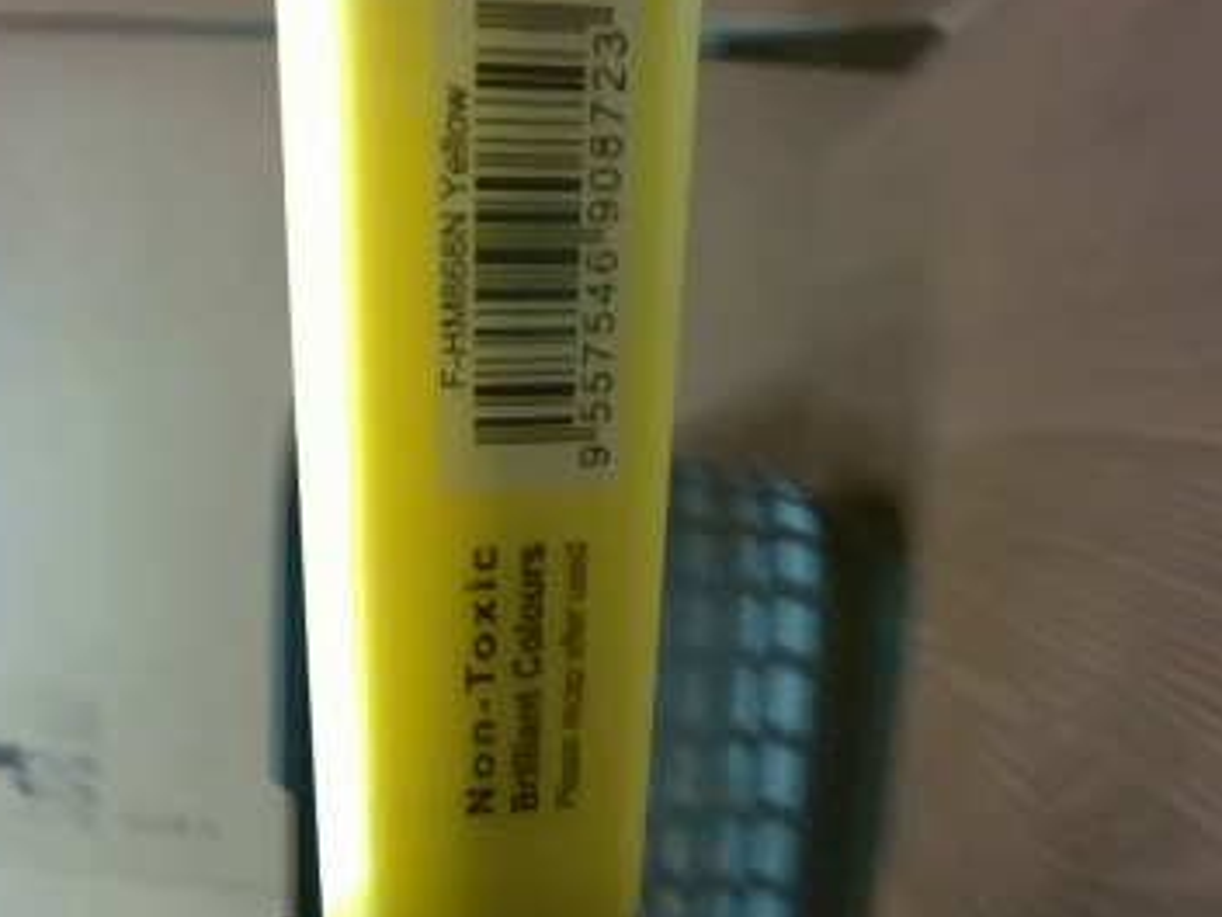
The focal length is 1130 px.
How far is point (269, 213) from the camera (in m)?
0.84
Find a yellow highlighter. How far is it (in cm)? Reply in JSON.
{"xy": [487, 71], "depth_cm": 6.6}
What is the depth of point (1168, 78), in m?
0.30
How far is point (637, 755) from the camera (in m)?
0.08
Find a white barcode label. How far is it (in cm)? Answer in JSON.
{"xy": [532, 19], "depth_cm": 6.6}
